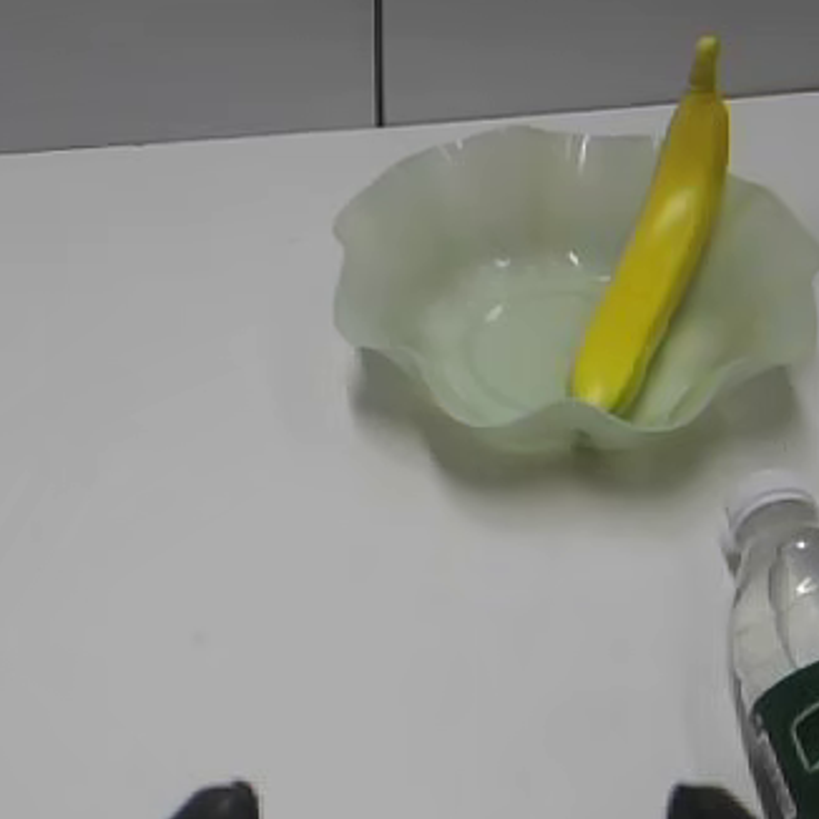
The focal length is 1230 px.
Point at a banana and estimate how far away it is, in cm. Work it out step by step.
Pixel: (667, 247)
Edge pixels: (641, 216), (707, 242)
Span in pixels = sqrt((707 - 641)^2 + (242 - 216)^2) = 71 px
True span ≈ 3.1 cm
Depth = focal length * true span / span in pixels = 1230 * 3.1 / 71 = 53.7 cm
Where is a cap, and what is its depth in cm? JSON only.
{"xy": [767, 488], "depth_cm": 45.6}
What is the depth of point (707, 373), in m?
0.547
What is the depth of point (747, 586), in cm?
42.8
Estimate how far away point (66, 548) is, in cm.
47.7
